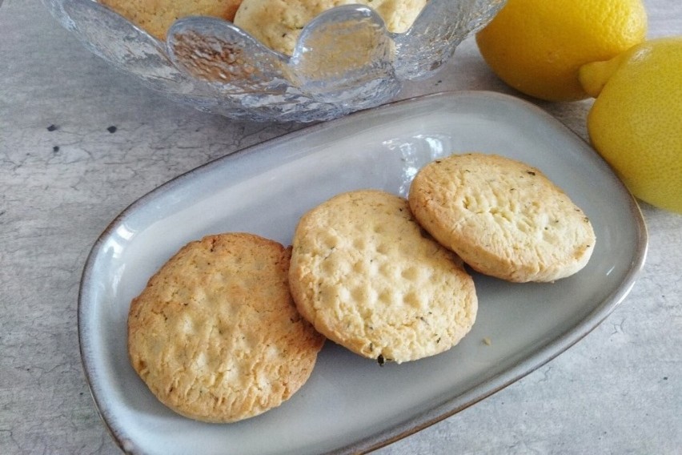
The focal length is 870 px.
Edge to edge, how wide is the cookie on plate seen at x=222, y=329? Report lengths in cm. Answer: 6.4 cm
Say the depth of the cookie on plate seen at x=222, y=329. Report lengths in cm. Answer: 28.8 cm
